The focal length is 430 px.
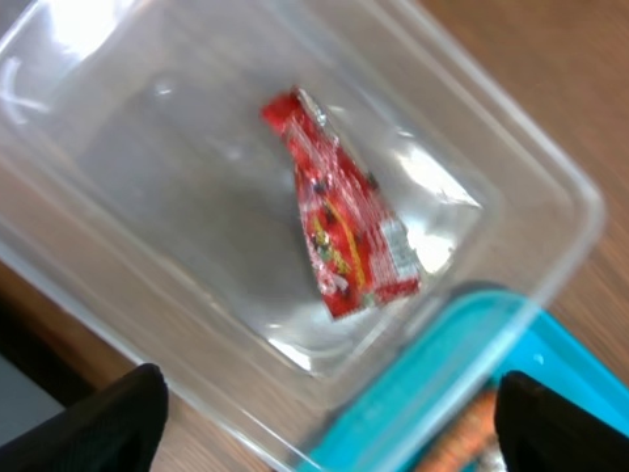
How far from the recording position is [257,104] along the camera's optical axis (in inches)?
10.62

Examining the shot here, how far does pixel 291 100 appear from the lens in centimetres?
26.6

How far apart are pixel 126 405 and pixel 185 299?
209 mm

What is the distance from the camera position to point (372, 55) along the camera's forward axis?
10.43 inches

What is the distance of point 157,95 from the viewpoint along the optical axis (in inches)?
10.55

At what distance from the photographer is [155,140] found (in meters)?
0.271

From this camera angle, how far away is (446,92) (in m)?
0.268

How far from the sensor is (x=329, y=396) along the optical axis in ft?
0.947

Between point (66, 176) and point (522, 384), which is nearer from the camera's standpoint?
point (522, 384)

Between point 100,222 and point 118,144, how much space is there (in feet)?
0.164

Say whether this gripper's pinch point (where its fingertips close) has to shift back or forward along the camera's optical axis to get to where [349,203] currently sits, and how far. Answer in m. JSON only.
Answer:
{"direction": "forward", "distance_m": 0.146}

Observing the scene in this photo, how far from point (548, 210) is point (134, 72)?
0.284m

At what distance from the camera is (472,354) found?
11.25 inches

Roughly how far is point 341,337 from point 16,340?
0.664 ft

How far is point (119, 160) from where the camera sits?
10.68 inches

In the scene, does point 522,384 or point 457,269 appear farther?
point 457,269

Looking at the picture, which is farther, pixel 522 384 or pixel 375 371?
pixel 375 371

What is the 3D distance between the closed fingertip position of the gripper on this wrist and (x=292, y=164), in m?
0.196

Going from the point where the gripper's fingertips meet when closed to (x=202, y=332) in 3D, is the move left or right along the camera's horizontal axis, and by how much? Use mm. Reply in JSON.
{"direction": "left", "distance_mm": 77}

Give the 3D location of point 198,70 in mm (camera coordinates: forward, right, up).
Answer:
(267, -72, 103)

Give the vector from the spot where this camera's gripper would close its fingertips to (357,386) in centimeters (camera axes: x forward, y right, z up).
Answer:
(19.2, 2.6, -6.8)

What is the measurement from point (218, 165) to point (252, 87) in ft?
0.176

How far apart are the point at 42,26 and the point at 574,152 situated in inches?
13.73

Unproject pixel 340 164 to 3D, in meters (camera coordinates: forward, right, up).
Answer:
(0.248, 0.015, 0.042)

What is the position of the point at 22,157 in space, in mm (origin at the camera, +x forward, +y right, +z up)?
(270, -181, 48)
